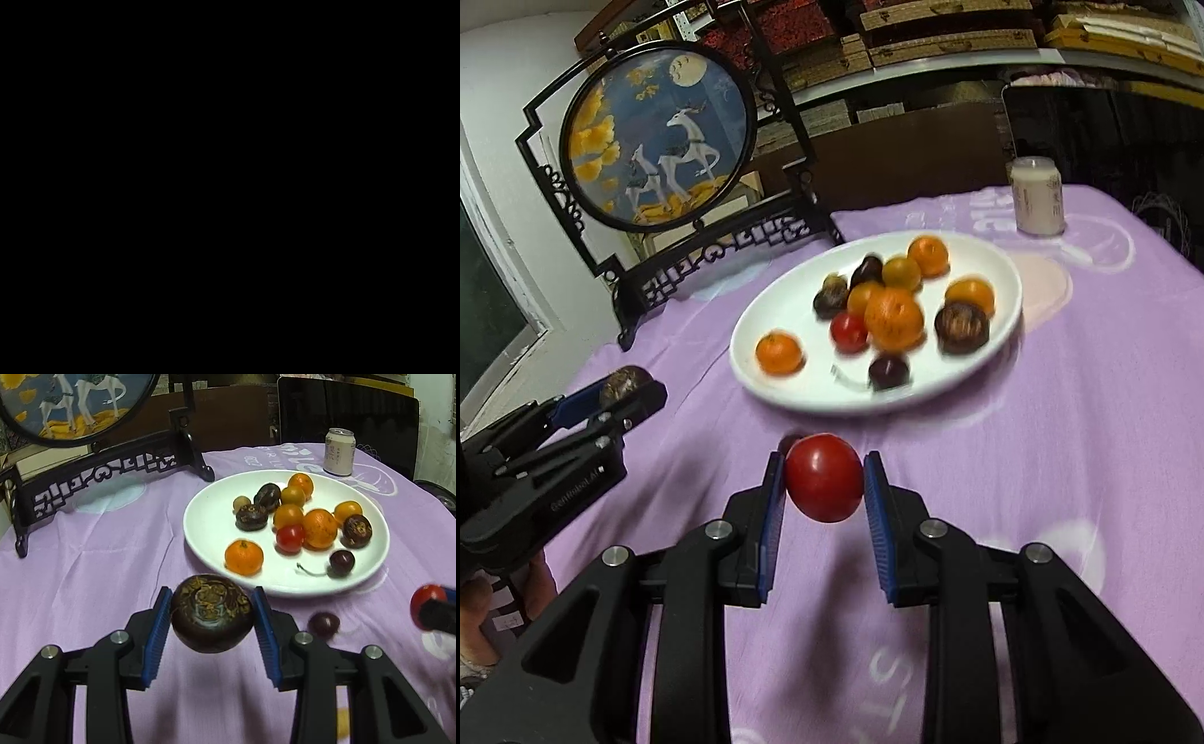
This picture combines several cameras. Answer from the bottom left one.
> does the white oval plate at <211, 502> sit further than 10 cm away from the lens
Yep.
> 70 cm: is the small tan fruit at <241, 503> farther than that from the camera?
Nope.
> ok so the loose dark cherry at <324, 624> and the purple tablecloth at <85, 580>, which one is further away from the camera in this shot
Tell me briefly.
The purple tablecloth is more distant.
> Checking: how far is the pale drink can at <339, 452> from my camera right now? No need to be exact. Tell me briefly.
40 cm, roughly.
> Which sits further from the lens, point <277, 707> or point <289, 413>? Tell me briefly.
The farther one is point <289, 413>.
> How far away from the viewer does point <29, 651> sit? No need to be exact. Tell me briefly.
Close to 17 cm.
